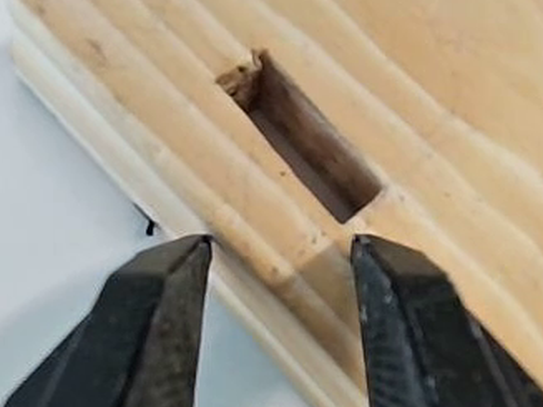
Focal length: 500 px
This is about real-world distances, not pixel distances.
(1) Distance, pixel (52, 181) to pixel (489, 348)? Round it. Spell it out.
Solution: ten centimetres
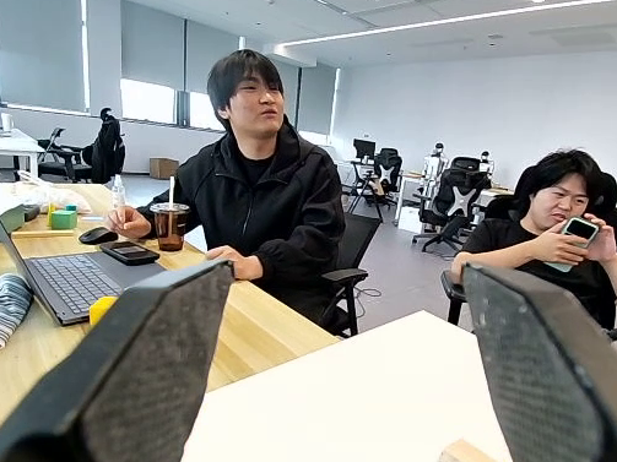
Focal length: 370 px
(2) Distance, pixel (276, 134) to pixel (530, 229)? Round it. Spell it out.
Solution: seventy-six centimetres
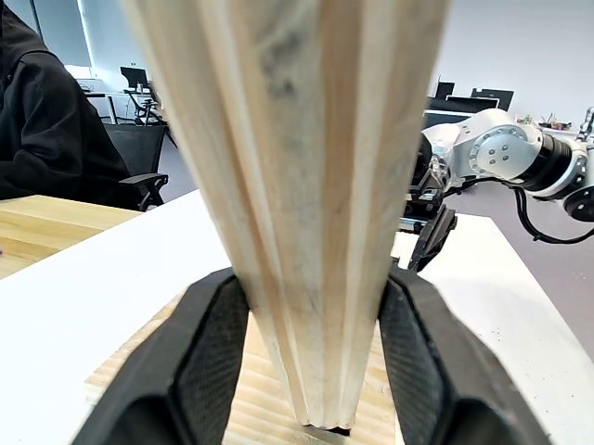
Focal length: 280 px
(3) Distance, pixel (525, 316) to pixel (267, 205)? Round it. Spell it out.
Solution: forty centimetres
